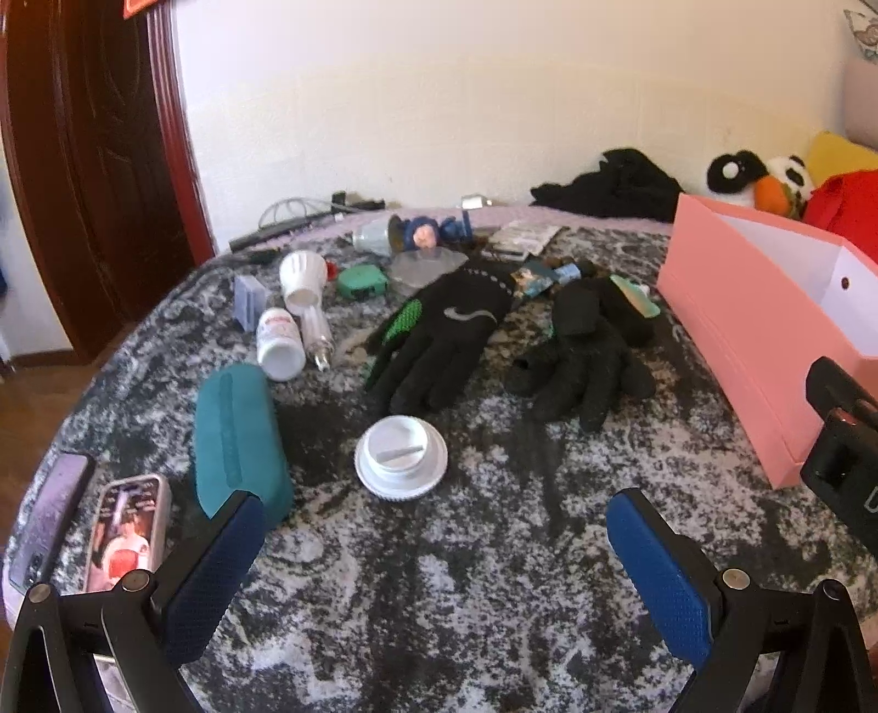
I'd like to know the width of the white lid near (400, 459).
6.6 centimetres

